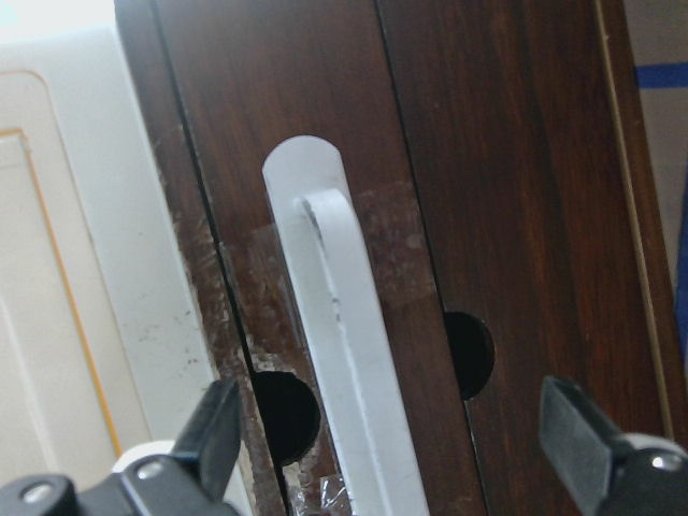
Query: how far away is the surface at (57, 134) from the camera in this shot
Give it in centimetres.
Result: About 17.1 centimetres.
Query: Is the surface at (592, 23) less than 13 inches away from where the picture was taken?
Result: Yes
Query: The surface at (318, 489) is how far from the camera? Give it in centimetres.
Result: The surface at (318, 489) sits about 19.6 centimetres away.
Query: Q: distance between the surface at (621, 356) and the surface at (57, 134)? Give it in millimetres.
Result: 247 millimetres or so.
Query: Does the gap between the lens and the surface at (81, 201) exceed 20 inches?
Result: No
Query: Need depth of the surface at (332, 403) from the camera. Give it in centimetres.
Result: About 18.9 centimetres.
